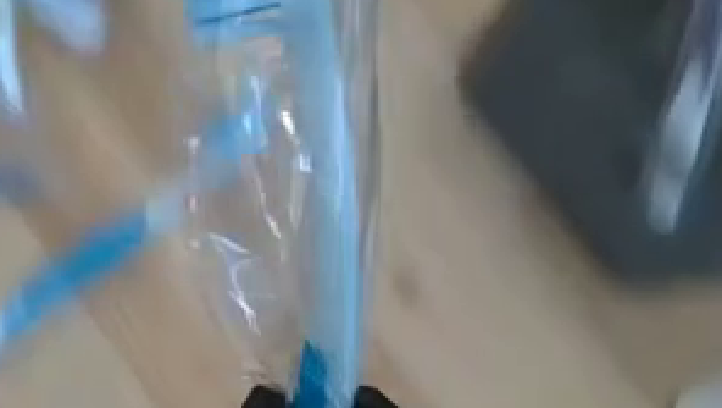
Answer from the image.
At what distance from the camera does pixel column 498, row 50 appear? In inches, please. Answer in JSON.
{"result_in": 11.7}
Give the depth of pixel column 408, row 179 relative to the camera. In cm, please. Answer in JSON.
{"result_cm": 31.1}
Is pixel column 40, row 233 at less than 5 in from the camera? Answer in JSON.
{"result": false}
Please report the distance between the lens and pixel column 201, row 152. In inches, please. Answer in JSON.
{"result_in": 11.2}
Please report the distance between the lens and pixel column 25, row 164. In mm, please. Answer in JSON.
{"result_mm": 265}
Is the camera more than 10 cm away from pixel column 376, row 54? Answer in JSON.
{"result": true}
